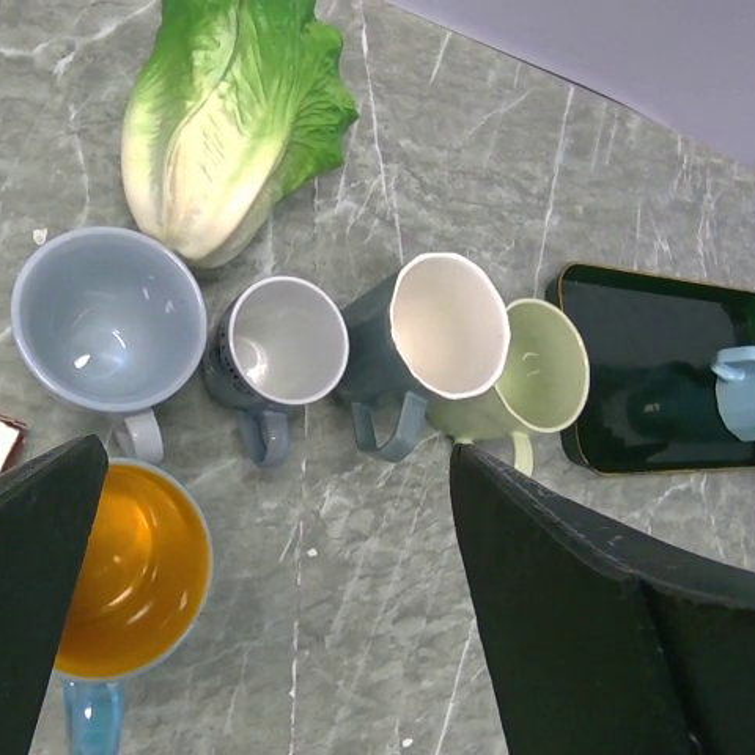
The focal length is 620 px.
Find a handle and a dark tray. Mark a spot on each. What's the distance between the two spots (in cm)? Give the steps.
Handle: at (96, 703), depth ~ 24.1 cm
Dark tray: at (640, 323), depth ~ 58.0 cm
Offset in the image plane ~ 44.4 cm
Depth offset = 58.0 - 24.1 = 33.9 cm
Straight-line distance = sqrt(offset in the image plane**2 + depth offset**2) = sqrt(44.4**2 + 33.9**2) = 55.9 cm
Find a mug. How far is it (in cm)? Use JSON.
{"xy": [106, 305], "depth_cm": 32.4}
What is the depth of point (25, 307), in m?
0.267
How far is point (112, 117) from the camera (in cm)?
39.5
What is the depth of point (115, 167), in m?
0.390
